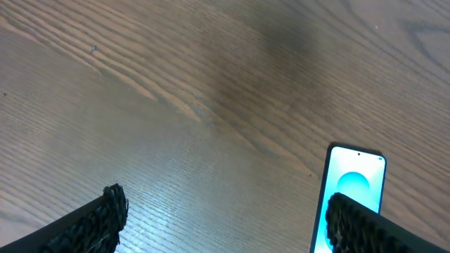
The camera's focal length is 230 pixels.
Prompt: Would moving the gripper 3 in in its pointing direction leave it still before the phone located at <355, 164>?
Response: Yes

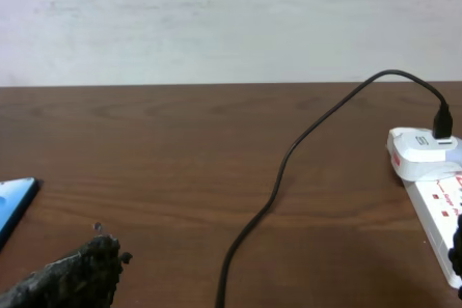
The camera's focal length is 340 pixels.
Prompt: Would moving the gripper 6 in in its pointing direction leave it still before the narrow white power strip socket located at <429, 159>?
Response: Yes

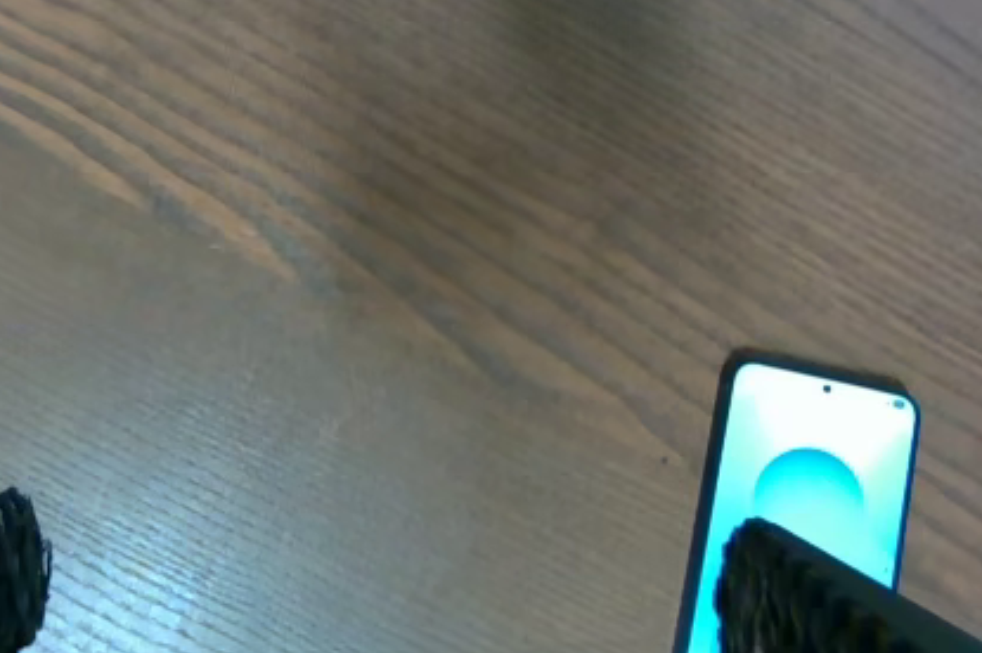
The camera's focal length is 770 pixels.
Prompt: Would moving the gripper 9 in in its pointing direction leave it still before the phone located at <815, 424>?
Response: No

